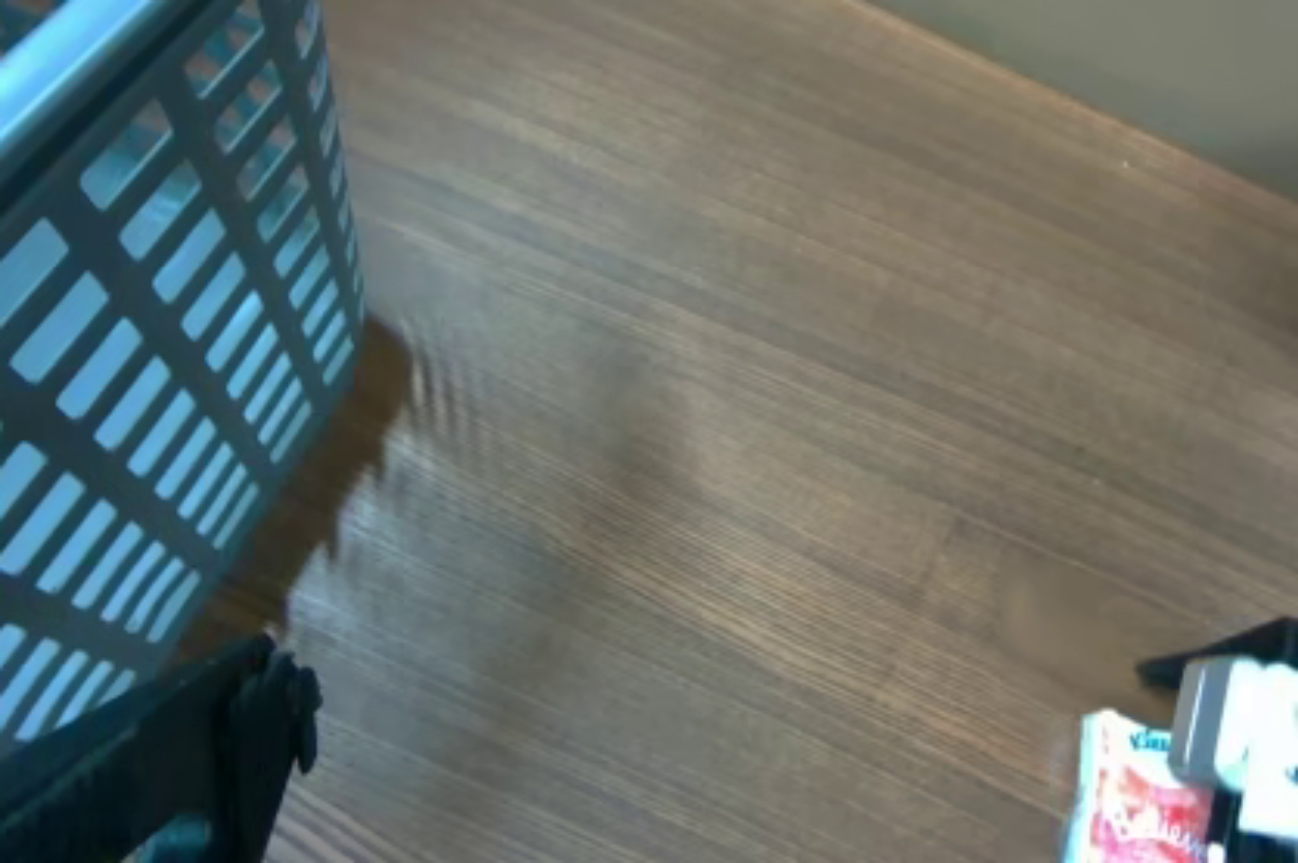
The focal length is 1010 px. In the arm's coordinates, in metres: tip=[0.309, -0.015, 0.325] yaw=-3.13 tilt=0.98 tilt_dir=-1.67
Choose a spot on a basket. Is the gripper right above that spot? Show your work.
Basket: at (88, 311)
Going straight down, the gripper lands at: (646, 847)
Offset right in the image: about -0.148 m
Offset up in the image: about 0.101 m
Image right, in the arm's axes = (cos(yaw), sin(yaw)) = (cos(-3.13), sin(-3.13)) = (-1.000, -0.012)
Image up, in the arm's axes = (-sin(yaw), cos(yaw)) = (0.012, -1.000)
Move = offset right * image right + offset up * image up = -0.148 * (-1.000, -0.012) + 0.101 * (0.012, -1.000) = (0.149, -0.099) m
Goal = tip + move = (0.309, -0.015) + (0.149, -0.099) = (0.458, -0.114) m
Length of the move = sqrt(0.149^2 + (-0.099)^2) = 0.179 m
Lined up (within 0.02 m)? 0.179 >= 0.02, so no
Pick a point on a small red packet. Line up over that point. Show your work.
Small red packet: at (1134, 845)
Going straight down, the gripper lands at: (646, 847)
Offset right in the image: about 0.185 m
Offset up in the image: about 0.002 m
Image right, in the arm's axes = (cos(yaw), sin(yaw)) = (cos(-3.13), sin(-3.13)) = (-1.000, -0.012)
Image up, in the arm's axes = (-sin(yaw), cos(yaw)) = (0.012, -1.000)
Move = offset right * image right + offset up * image up = 0.185 * (-1.000, -0.012) + 0.002 * (0.012, -1.000) = (-0.185, -0.004) m
Goal = tip + move = (0.309, -0.015) + (-0.185, -0.004) = (0.124, -0.019) m
Length of the move = sqrt((-0.185)^2 + (-0.004)^2) = 0.185 m
Lined up to begin with (within 0.02 m)? 0.185 >= 0.02, so no
